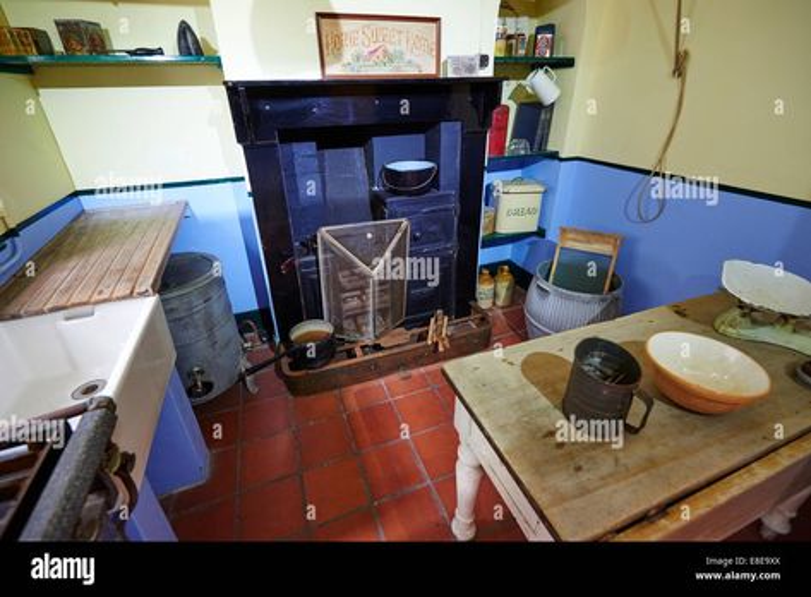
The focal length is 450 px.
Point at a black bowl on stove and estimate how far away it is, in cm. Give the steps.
Location: (408, 177)
Endpoints: (381, 179), (436, 174)
Size in the image = √((436 - 381)² + (179 - 174)²) = 55 px
Real size ≈ 22.8 cm
Distance = focal length · real size / size in the image = 450 · 22.8 / 55 = 186.5 cm
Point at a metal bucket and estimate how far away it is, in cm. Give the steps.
Location: (201, 325)
Endpoints: (187, 253), (215, 397)
Size in the image = √((215 - 187)² + (397 - 253)²) = 147 px
Real size ≈ 55.3 cm
Distance = focal length · real size / size in the image = 450 · 55.3 / 147 = 169.3 cm
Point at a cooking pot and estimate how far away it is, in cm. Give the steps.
Location: (304, 347)
Endpoints: (242, 376), (333, 333)
Size in the image = √((333 - 242)² + (376 - 333)²) = 101 px
Real size ≈ 41.2 cm
Distance = focal length · real size / size in the image = 450 · 41.2 / 101 = 183.6 cm
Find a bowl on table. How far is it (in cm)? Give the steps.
Location: (705, 373)
Endpoints: (645, 350), (767, 393)
Size in the image = √((767 - 645)² + (393 - 350)²) = 129 px
Real size ≈ 28.4 cm
Distance = focal length · real size / size in the image = 450 · 28.4 / 129 = 99.1 cm
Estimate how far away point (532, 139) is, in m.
2.29
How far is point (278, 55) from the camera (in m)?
1.58
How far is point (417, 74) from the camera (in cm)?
175.4
